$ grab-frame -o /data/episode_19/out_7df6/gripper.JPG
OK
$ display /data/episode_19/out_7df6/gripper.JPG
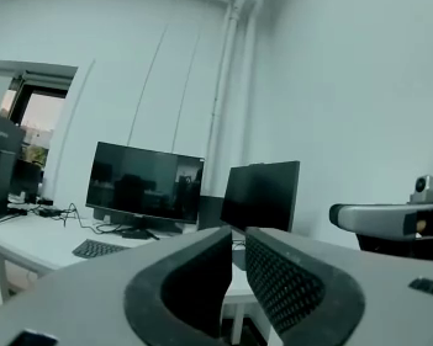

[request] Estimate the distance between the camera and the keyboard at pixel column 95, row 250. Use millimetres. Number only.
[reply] 641
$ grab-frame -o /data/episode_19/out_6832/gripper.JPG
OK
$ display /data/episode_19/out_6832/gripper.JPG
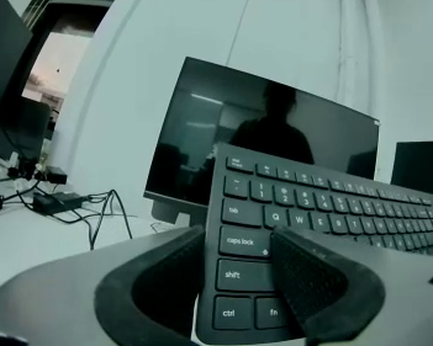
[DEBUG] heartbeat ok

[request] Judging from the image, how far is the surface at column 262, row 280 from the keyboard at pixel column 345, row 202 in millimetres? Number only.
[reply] 79
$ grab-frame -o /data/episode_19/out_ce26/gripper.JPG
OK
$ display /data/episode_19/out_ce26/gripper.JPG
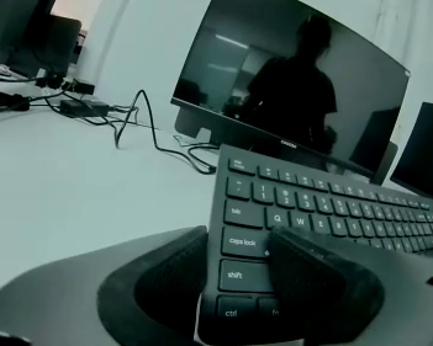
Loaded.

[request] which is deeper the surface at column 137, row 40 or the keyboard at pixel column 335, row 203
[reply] surface at column 137, row 40
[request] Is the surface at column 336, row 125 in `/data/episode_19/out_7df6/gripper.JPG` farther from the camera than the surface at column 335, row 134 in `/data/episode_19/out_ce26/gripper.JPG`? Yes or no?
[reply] Yes.
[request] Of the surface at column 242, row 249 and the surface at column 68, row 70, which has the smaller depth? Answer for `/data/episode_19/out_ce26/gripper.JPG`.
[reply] surface at column 242, row 249
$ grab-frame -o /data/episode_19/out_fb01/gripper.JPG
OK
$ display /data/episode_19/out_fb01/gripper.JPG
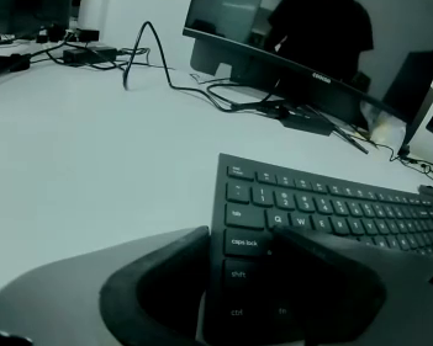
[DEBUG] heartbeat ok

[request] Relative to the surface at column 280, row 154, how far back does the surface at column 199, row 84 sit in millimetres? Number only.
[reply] 151
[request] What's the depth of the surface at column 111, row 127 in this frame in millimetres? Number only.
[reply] 198
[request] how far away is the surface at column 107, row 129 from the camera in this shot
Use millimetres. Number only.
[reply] 192
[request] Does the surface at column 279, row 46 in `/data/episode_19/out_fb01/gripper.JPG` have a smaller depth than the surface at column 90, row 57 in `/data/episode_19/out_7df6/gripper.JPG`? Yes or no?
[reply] Yes.
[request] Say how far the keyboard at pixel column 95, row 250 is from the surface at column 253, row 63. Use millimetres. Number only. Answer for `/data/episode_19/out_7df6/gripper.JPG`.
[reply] 1653
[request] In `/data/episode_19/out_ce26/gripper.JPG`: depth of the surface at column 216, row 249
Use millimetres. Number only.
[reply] 104
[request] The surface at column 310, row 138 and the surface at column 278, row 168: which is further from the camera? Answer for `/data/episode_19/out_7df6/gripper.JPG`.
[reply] surface at column 310, row 138
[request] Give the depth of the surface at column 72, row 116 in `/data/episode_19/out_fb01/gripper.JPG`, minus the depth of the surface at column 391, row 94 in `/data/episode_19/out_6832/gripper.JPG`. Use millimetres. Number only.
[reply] -552
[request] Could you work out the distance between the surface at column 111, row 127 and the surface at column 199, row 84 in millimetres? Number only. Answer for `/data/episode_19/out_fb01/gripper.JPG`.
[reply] 267
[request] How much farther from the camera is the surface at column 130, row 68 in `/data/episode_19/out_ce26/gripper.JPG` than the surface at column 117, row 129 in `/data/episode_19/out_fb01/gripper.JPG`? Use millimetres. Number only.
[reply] 372
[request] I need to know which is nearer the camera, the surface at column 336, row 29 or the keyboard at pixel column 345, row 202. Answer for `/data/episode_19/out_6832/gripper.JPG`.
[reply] keyboard at pixel column 345, row 202
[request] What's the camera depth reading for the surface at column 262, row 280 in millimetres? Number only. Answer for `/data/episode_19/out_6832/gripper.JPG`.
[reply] 96
